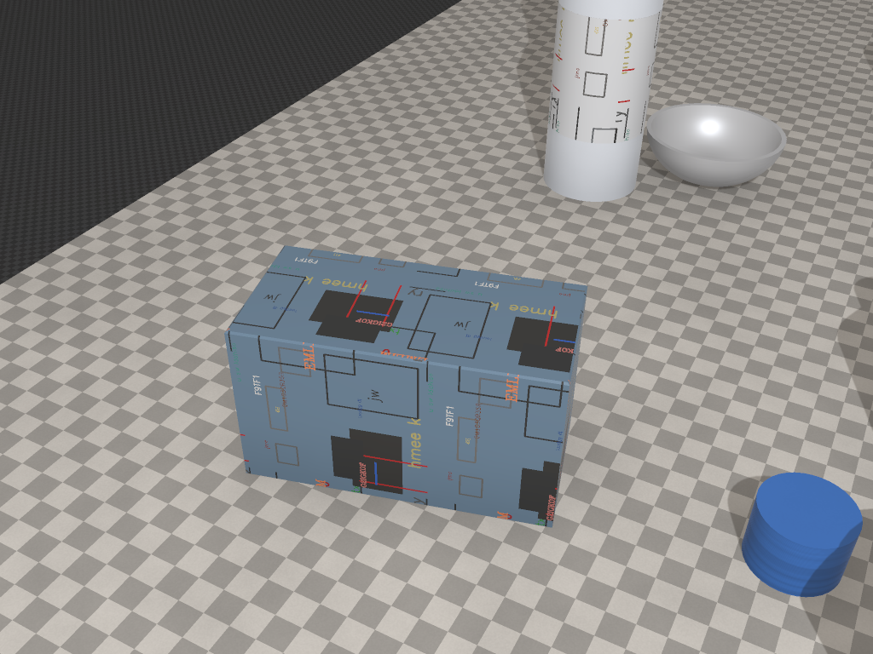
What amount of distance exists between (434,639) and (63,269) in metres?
0.315

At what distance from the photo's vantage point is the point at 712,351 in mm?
471

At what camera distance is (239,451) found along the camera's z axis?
0.411 metres

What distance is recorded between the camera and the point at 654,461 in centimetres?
40.8

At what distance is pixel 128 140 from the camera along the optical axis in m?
2.049

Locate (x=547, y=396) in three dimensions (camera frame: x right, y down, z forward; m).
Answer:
(0.040, 0.025, 0.337)

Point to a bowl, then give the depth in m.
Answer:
(714, 141), 0.643 m

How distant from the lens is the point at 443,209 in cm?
58.3

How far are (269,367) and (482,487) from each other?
0.314 ft

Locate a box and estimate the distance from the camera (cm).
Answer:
[408,381], 34.8 cm

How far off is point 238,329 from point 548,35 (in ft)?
1.874

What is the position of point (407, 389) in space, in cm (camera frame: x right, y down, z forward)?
(-1.1, 2.3, 35.1)

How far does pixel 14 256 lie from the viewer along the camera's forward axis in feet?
5.484

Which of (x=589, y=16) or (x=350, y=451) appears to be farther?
(x=589, y=16)

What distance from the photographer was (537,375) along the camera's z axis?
1.101 ft

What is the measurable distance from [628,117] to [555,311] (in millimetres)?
239

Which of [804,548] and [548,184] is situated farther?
[548,184]

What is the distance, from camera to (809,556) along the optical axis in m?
0.339
